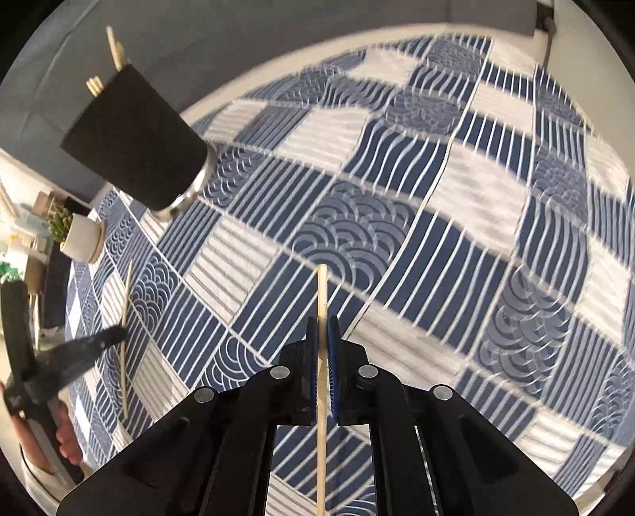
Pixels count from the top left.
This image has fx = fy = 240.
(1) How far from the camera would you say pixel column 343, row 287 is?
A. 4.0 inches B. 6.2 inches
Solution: B
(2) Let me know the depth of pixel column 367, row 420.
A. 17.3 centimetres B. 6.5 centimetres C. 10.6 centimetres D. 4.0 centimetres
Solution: B
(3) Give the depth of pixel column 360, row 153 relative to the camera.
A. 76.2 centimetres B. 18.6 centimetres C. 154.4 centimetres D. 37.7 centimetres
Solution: B
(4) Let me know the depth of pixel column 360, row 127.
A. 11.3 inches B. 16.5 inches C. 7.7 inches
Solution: C
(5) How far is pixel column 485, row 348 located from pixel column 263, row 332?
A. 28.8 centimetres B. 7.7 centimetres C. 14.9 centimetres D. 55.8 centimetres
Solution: C
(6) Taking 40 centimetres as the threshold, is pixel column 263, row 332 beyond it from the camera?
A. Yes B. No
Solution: B
